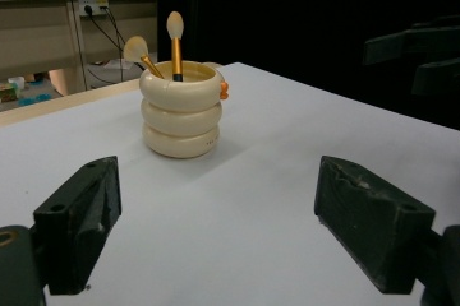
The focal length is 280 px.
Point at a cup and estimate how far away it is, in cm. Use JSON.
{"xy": [180, 105], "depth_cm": 30.2}
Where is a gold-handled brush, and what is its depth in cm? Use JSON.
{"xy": [136, 49], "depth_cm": 30.6}
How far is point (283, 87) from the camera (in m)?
0.588
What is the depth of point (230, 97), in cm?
52.5
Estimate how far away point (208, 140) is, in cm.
34.5
